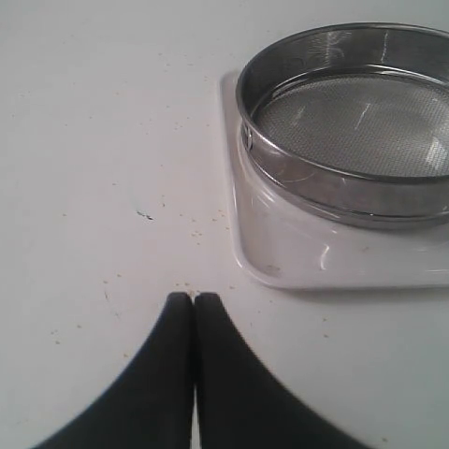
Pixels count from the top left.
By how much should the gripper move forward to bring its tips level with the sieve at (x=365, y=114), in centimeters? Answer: 29.2 cm
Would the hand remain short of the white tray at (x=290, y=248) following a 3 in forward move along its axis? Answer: yes
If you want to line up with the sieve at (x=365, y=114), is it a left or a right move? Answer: right
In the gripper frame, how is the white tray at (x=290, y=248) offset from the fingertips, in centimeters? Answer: right 6.6 cm, down 6.0 cm, forward 16.9 cm
